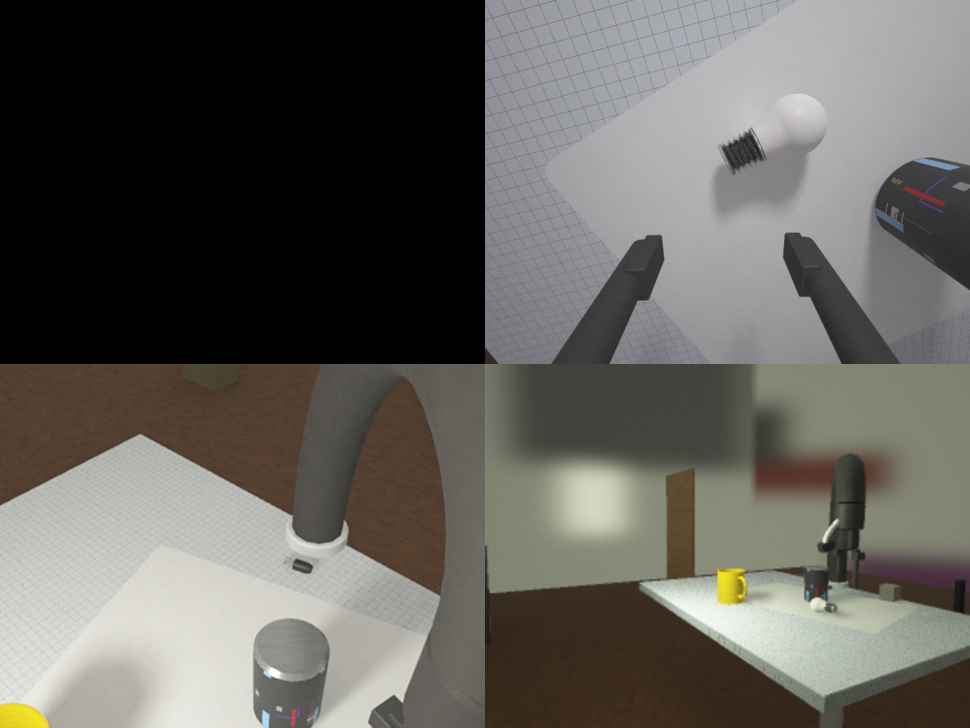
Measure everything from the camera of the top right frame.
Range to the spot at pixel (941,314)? About 24.5 cm from the camera.
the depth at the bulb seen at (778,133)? The camera is 14.1 cm from the bulb seen at (778,133).
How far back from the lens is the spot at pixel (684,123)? Somewhere near 17.1 cm.
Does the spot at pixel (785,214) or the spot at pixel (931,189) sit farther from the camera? It would be the spot at pixel (785,214).
